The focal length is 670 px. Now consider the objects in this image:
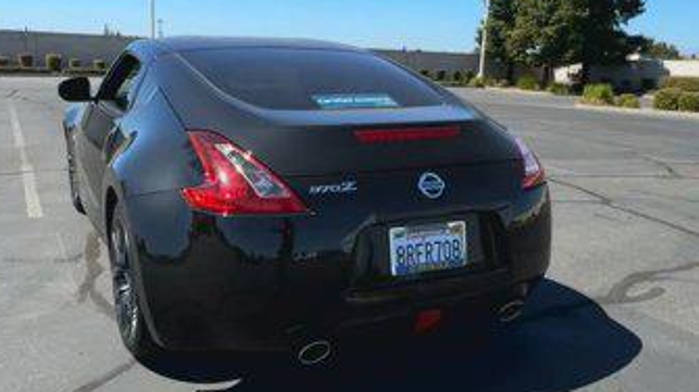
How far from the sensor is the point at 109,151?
3.36 meters

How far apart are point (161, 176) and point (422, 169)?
1033 mm

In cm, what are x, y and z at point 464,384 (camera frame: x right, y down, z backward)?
(51, 85, -301)

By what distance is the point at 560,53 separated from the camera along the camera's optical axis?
4410 centimetres

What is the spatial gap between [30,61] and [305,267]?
45855 mm

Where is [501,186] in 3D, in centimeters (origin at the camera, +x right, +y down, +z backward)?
(62, -4, -280)

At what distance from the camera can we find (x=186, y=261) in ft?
7.96

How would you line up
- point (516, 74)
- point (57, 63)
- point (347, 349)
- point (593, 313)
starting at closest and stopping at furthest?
point (347, 349)
point (593, 313)
point (57, 63)
point (516, 74)

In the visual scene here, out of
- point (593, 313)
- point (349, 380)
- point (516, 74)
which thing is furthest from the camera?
point (516, 74)

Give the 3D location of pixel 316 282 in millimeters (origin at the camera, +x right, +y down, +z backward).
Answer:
(-122, 313, -2387)

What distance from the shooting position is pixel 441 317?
2650 millimetres

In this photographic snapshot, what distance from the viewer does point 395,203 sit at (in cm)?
250

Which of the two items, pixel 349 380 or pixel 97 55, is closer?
pixel 349 380

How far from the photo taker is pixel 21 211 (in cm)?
568

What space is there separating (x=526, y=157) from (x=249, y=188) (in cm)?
135

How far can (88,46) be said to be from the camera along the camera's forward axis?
4648 centimetres

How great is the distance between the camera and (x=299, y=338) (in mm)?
2429

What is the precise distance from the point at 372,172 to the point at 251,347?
79cm

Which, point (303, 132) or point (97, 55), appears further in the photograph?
point (97, 55)

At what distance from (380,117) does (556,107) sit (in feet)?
80.0

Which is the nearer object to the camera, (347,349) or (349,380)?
(347,349)

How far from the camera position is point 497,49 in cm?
5275

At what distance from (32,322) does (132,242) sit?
4.03 feet
